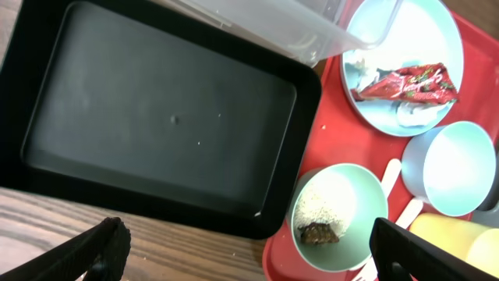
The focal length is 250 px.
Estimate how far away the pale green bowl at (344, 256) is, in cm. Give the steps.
Actual span ≈ 11.8 cm
Edge pixels: (313, 266), (357, 165)
Span in pixels = √((357 - 313)² + (266 - 165)²) = 110 px
Depth = focal length × actual span / span in pixels = 250 × 11.8 / 110 = 26.8 cm
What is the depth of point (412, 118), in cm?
32.4
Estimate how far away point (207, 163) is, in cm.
27.7
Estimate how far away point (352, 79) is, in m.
0.307
